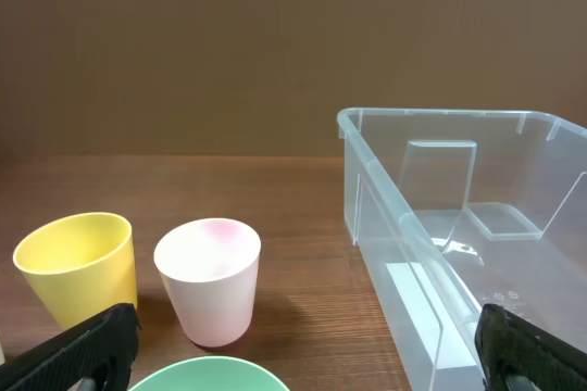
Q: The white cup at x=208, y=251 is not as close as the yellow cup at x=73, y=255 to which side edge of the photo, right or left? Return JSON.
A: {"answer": "left"}
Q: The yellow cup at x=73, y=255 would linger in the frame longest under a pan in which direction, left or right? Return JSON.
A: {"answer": "left"}
